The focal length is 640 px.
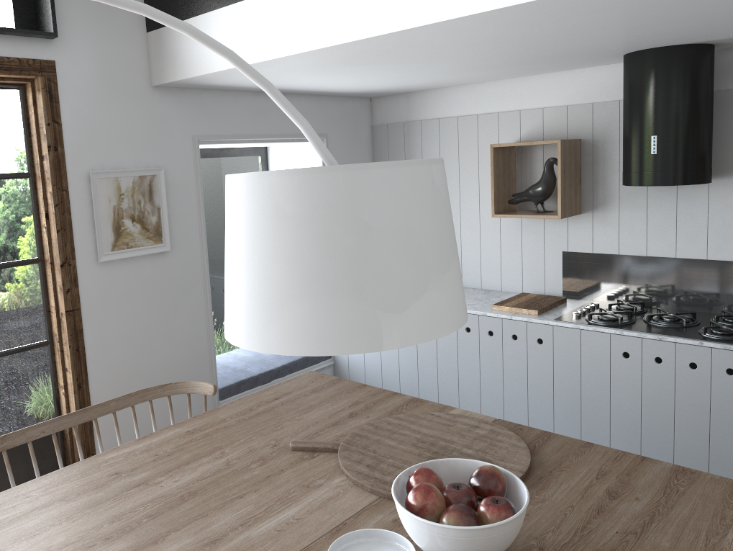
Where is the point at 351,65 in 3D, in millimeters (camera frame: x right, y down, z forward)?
(-77, -1037, 3101)

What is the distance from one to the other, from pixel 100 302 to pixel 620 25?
108 inches

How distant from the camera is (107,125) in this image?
3.21 m

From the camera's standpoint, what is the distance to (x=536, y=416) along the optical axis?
374 centimetres

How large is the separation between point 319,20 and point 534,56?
1214 millimetres

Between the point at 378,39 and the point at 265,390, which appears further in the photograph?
the point at 265,390

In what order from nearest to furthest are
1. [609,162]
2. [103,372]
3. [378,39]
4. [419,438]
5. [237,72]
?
[419,438] < [378,39] < [237,72] < [103,372] < [609,162]

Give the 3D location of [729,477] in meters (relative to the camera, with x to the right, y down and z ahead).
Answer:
(1.71, 0.94, 3.15)

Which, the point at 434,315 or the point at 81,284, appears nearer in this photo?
the point at 434,315

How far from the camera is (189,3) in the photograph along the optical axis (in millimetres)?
3059

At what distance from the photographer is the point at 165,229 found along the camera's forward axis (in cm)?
352

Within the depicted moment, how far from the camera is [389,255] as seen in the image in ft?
3.23

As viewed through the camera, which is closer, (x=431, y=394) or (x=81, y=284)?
(x=81, y=284)

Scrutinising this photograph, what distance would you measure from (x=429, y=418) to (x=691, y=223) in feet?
7.08

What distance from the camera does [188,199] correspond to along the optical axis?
3.64 meters

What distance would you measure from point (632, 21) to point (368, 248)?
2.00m

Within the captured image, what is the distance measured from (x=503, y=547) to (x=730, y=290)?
8.83ft

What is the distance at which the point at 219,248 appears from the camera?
15.0 feet

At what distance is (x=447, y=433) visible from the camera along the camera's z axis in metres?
2.17

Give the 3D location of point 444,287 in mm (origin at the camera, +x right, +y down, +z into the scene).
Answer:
(128, 20, 1056)

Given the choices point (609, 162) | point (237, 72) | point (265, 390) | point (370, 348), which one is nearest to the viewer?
point (370, 348)

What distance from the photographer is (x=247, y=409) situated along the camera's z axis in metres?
2.49

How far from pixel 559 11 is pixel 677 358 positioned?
1.86m
